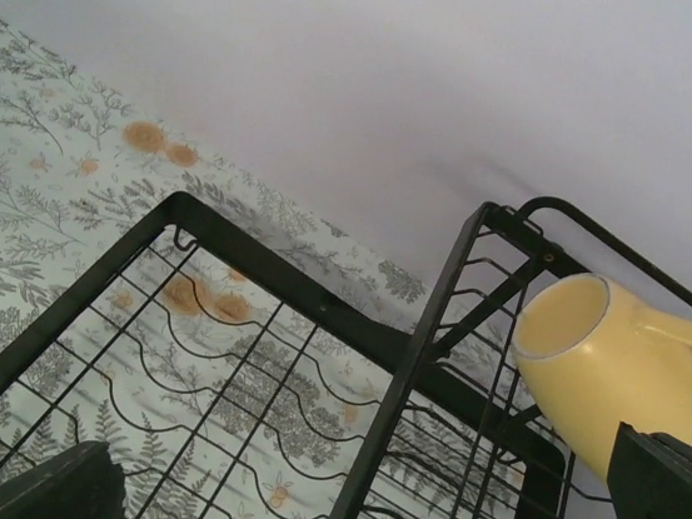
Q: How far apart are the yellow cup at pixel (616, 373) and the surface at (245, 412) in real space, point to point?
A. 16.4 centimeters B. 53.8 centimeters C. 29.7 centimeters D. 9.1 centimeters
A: C.
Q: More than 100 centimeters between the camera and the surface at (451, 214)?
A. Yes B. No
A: B.
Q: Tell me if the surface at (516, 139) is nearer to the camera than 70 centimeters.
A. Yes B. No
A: A.
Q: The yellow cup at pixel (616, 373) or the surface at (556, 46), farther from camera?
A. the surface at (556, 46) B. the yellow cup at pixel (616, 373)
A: A.
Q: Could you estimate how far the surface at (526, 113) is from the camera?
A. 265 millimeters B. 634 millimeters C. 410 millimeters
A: C.
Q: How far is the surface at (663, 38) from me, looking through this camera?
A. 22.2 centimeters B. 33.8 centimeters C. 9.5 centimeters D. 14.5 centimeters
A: B.
